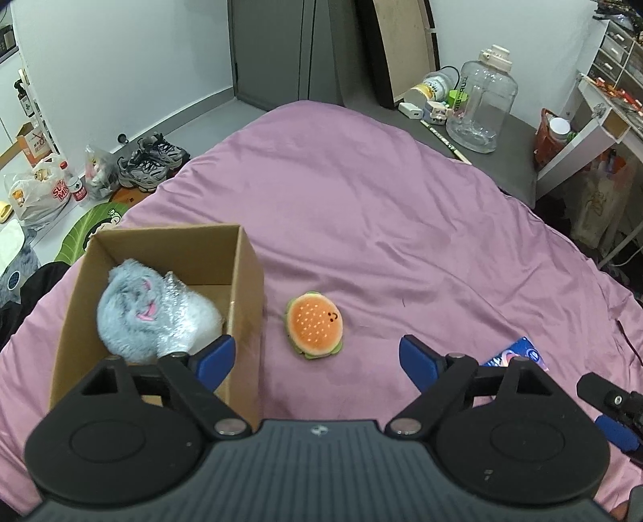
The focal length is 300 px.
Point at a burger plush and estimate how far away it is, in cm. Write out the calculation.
Location: (314, 325)
Opposite edges: (305, 293), (323, 357)
Size in pixels = sqrt((323 - 305)^2 + (357 - 293)^2) = 66 px
Real size ≈ 5.9 cm
Depth = focal length * real size / size in pixels = 300 * 5.9 / 66 = 26.8 cm
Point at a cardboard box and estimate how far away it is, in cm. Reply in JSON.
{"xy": [245, 281], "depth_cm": 21.1}
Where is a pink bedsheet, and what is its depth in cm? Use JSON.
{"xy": [382, 225], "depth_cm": 33.6}
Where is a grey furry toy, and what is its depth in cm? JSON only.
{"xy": [129, 309], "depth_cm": 20.3}
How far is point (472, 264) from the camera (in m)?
0.315
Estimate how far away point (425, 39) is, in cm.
60.5
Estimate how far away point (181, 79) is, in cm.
102.8
